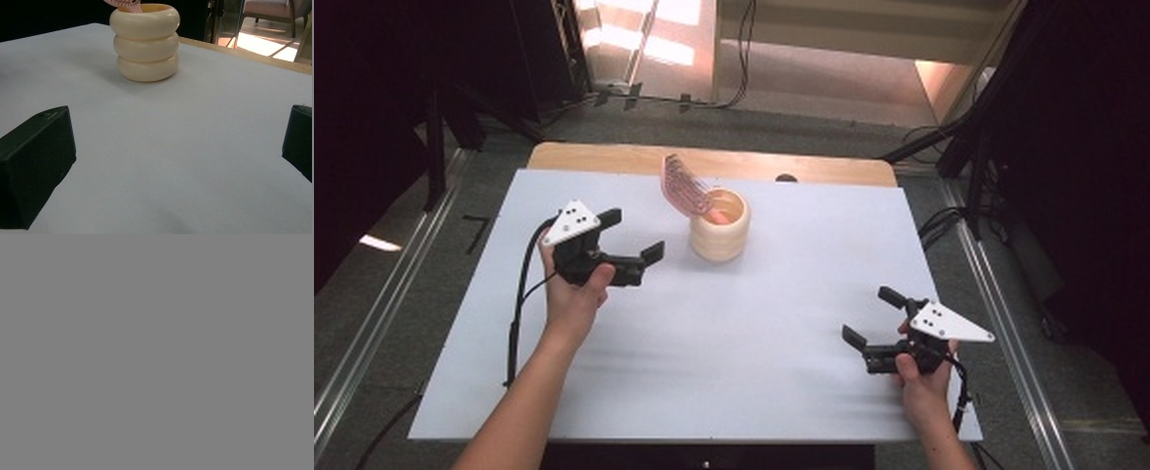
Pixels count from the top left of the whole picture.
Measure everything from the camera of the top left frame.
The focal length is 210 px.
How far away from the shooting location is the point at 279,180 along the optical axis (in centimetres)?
17.3

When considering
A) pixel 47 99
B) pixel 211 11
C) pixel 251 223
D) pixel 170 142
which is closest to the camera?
pixel 251 223

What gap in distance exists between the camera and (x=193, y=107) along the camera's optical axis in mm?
270

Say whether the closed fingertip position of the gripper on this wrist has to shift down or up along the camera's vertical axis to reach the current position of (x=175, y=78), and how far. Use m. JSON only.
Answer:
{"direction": "up", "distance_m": 0.068}

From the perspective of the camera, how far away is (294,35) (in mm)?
2857

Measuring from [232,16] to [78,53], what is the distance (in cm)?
180.9

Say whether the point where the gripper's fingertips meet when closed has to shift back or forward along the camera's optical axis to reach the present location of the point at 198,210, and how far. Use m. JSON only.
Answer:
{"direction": "forward", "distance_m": 0.045}

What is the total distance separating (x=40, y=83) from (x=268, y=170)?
1.125ft

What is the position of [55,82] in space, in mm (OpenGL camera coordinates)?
(-162, 56, -346)

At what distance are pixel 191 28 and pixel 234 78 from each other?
4.339ft

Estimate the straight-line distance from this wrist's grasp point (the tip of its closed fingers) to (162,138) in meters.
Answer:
0.114

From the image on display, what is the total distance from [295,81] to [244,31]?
3.279 metres

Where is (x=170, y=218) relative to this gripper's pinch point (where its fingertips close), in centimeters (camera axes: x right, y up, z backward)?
(-0.2, -6.7, -4.1)

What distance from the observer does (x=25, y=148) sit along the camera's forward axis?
0.062 m

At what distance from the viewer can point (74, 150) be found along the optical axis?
0.090m

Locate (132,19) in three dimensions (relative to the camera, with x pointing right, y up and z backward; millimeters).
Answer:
(-31, 127, -276)

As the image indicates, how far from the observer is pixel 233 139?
21.7 centimetres

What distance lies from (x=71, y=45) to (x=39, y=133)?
495 millimetres

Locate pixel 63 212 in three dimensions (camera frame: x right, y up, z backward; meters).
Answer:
(-0.070, -0.073, -0.162)

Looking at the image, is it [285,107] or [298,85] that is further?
[298,85]

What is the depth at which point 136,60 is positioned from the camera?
0.312 meters

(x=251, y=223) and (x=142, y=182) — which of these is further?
(x=142, y=182)

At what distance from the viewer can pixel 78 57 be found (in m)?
0.437

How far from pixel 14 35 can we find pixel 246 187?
3.051 ft

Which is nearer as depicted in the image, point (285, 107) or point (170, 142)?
point (170, 142)

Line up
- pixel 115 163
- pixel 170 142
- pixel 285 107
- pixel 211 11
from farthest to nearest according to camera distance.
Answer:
pixel 211 11, pixel 285 107, pixel 170 142, pixel 115 163

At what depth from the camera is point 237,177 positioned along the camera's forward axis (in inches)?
7.03
